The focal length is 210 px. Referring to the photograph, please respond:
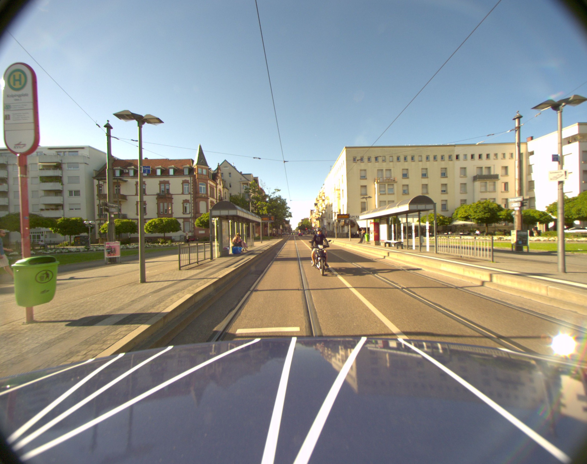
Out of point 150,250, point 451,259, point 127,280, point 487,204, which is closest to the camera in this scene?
point 127,280

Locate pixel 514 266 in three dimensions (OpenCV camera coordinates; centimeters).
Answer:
(817, 118, 768)

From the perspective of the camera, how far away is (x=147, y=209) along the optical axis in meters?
42.2

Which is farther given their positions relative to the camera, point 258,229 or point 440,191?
point 258,229

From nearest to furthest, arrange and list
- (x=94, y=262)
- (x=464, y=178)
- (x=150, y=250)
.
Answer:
(x=94, y=262) < (x=150, y=250) < (x=464, y=178)

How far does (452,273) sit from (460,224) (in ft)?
118

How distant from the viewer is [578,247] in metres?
13.4

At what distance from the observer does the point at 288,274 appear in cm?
808

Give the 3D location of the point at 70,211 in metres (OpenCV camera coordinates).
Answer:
(-45.89, -4.64, 42.25)

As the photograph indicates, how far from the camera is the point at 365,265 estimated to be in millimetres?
9904

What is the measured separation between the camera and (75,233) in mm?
35732

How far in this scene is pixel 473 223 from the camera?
3426 cm

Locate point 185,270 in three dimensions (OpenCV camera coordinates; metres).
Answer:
(-4.28, 1.43, 8.07)

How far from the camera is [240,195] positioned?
174ft

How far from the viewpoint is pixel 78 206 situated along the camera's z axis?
42.3 meters

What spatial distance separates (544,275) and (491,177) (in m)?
48.6

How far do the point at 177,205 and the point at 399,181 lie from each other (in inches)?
1793

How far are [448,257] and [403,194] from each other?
3615 centimetres

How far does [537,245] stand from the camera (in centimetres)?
1575

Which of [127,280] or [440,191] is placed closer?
[127,280]

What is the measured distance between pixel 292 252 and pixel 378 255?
6.96 metres

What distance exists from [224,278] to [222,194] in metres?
50.2

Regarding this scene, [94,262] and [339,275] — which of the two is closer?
[339,275]
